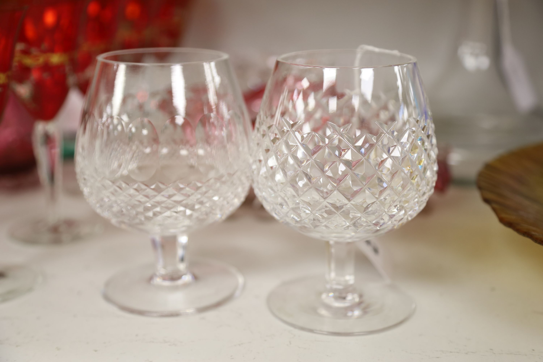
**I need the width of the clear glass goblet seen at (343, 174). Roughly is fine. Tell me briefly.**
I'd say 8 centimeters.

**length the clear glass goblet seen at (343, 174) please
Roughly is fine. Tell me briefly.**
Estimated 13 centimeters.

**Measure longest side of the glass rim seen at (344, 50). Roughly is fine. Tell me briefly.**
I'd put the glass rim seen at (344, 50) at 7 centimeters.

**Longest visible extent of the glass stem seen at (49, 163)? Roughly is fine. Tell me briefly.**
About 6 centimeters, I think.

